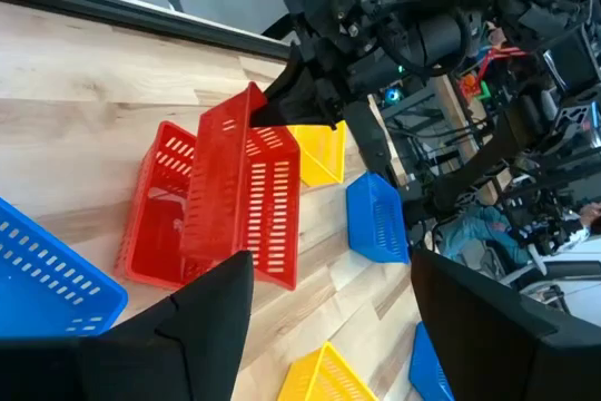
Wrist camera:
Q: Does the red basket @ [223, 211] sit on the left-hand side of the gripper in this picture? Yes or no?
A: Yes
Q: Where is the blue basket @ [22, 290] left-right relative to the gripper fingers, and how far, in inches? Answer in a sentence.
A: For the fingers to line up with the blue basket @ [22, 290], the hand should shift 8 inches to the left.
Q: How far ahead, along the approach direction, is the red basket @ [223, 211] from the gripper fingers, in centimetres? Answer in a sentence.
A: Only counting the approach direction, the red basket @ [223, 211] is forward of the fingertip plane by 14 centimetres.
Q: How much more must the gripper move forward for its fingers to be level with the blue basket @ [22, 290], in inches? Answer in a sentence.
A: The approach-axis offset between the TCP and the blue basket @ [22, 290] is 5 inches.
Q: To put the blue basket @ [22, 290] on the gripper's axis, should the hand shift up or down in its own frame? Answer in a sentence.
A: For pointing at the blue basket @ [22, 290], the required vertical shift in the gripper's own frame is down.
